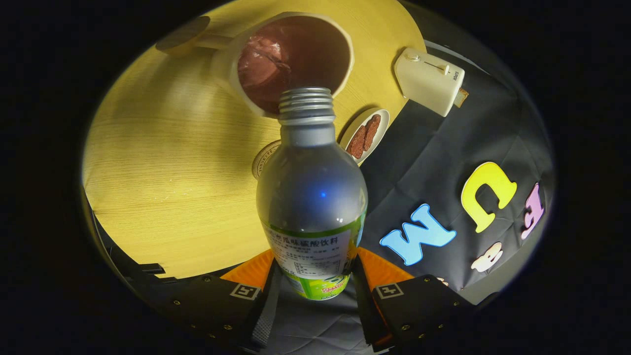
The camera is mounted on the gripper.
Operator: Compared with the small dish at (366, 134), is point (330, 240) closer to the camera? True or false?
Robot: true
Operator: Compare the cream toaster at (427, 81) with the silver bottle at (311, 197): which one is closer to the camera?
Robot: silver bottle
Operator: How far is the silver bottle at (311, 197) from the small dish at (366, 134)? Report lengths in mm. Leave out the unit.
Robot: 418
